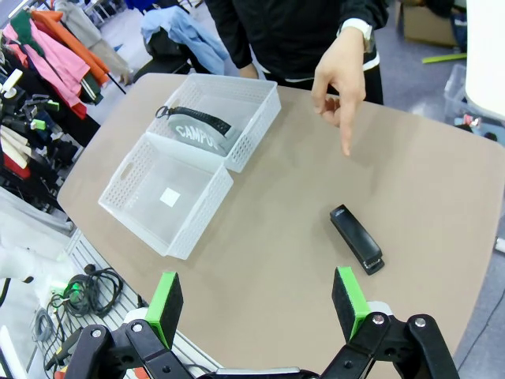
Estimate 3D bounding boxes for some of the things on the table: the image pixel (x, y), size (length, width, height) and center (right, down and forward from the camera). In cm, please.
black stapler: [368, 253]; [11.3, 3.5, 5.9]; [16.2, 7.8, 42.5] cm

